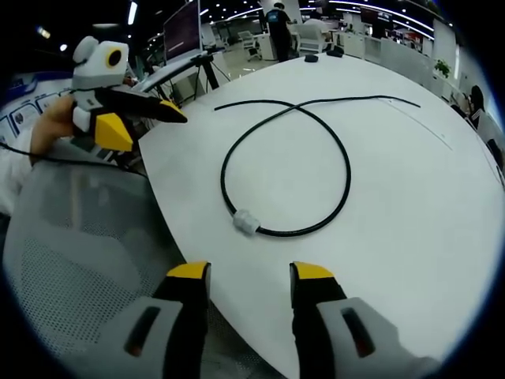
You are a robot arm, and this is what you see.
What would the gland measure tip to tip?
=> Approximately 3.4 centimetres.
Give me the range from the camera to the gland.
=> Approximately 18.9 centimetres.
